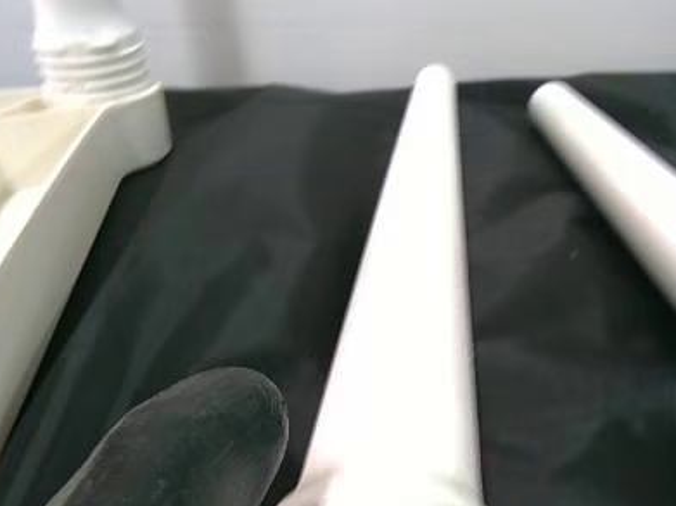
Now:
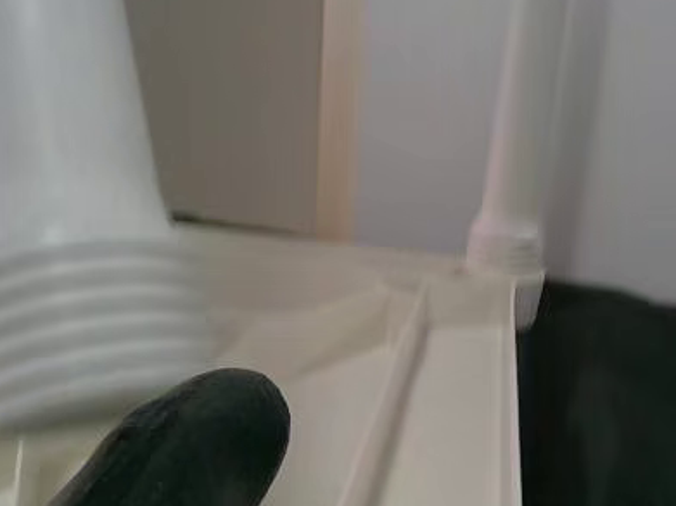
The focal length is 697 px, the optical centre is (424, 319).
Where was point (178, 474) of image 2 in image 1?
on the gripper
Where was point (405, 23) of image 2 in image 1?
out of view
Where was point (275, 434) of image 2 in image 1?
on the gripper
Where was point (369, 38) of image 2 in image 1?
out of view
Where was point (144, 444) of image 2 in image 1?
on the gripper
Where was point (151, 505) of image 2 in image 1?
on the gripper
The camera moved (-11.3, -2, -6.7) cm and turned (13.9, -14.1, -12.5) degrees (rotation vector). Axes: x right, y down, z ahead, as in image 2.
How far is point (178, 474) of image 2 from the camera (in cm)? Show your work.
In image 1: it moves with the camera, so can't triangulate
Depth ≈ 7.2 cm
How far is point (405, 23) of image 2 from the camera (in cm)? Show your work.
In image 1: out of view, so can't triangulate
Depth ≈ 53.7 cm
